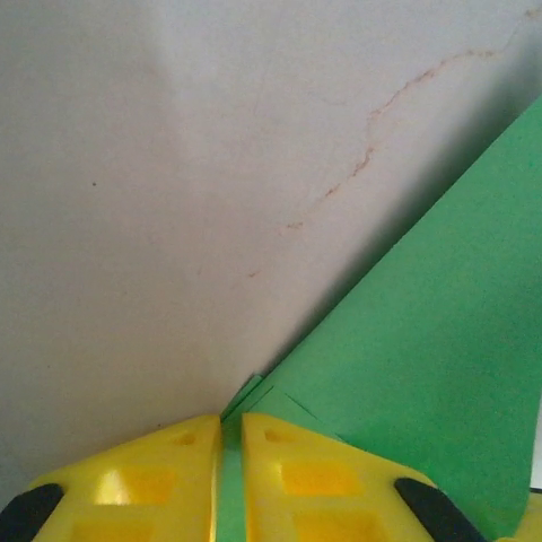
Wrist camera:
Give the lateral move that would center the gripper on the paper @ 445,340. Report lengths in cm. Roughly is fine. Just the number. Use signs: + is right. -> 5
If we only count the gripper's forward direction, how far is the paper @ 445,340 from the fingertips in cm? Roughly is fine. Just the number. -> 2
